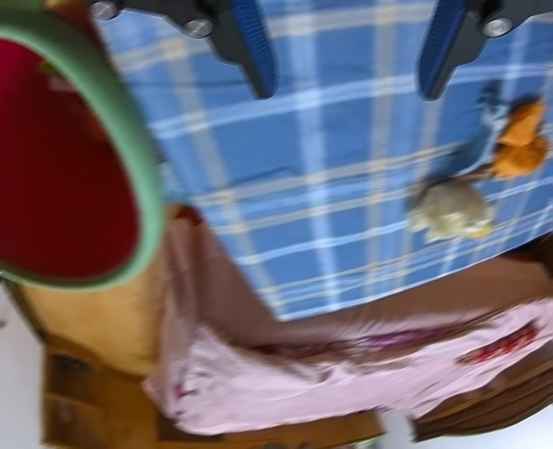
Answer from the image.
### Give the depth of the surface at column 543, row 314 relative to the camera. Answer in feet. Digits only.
4

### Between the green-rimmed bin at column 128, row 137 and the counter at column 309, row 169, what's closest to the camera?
green-rimmed bin

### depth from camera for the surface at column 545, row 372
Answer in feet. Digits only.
5

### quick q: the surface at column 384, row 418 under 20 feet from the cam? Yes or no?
yes

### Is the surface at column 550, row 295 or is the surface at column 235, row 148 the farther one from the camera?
surface at column 550, row 295

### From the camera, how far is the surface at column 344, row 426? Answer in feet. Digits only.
10

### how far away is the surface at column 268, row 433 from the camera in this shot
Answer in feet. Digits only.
9

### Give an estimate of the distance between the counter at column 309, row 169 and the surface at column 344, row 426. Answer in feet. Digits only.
12

